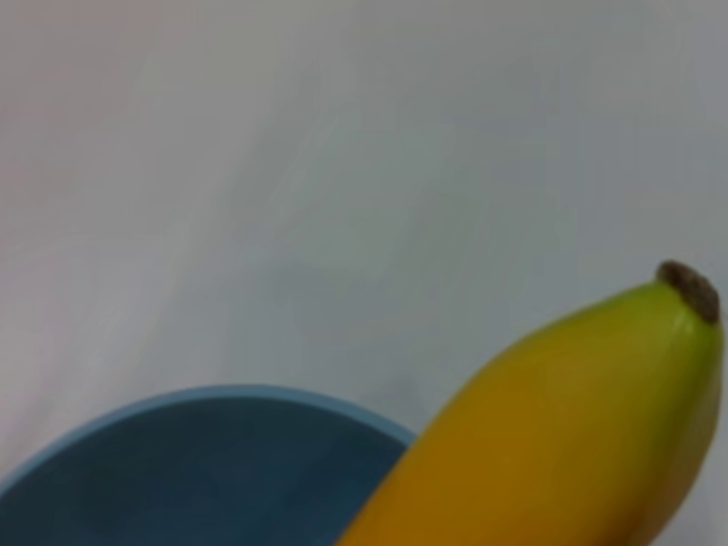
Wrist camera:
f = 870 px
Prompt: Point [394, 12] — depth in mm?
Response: ~341 millimetres

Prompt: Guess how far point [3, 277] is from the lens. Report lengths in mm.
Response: ~333 millimetres

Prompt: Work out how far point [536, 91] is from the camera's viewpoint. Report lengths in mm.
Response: ~305 millimetres

